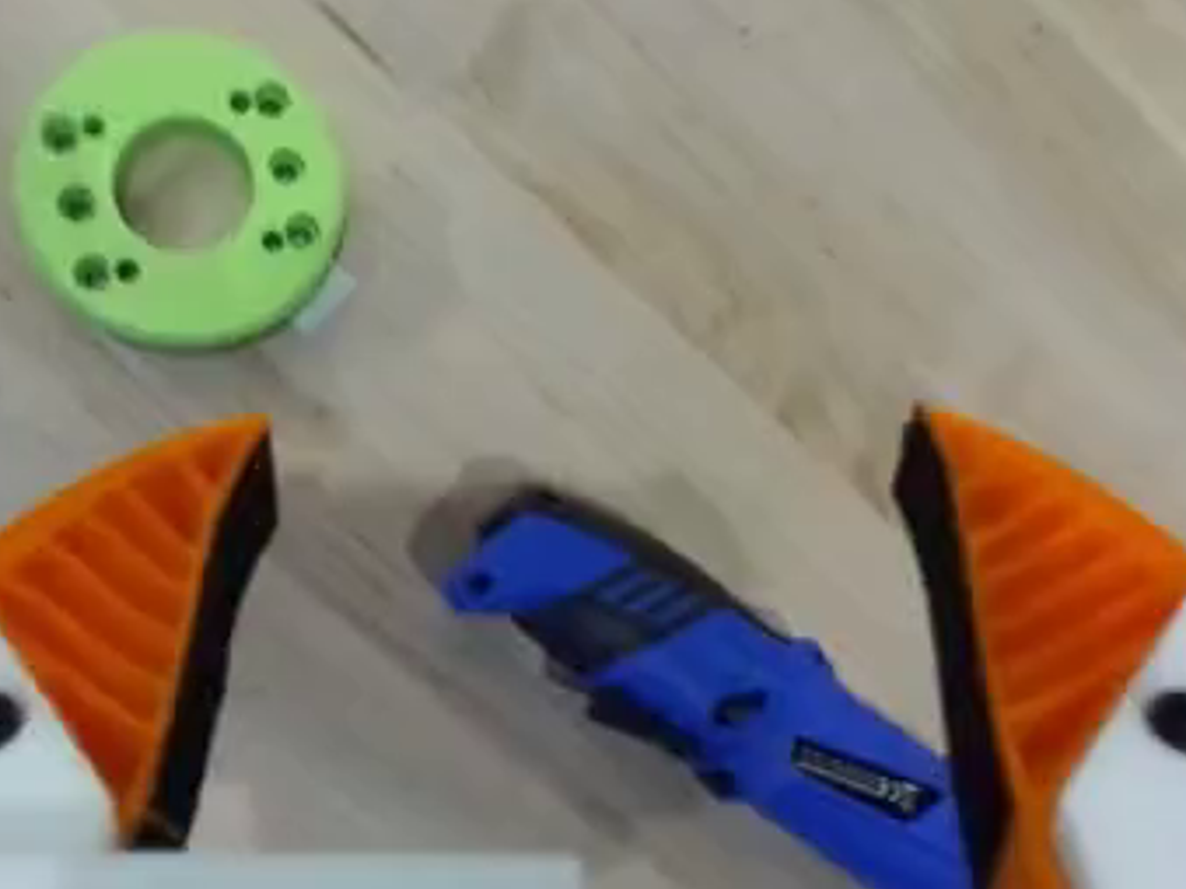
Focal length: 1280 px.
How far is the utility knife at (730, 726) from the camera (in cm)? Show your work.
Physical size ≈ 5.0 cm
Edges: (696, 778), (789, 638)
Apparent size = √((789 - 696)² + (778 - 638)²) = 168 px
Depth = focal length · physical size / apparent size = 1280 · 5.0 / 168 = 38.1 cm
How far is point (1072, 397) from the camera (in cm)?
45.6
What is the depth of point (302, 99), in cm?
36.7
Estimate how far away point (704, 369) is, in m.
0.417
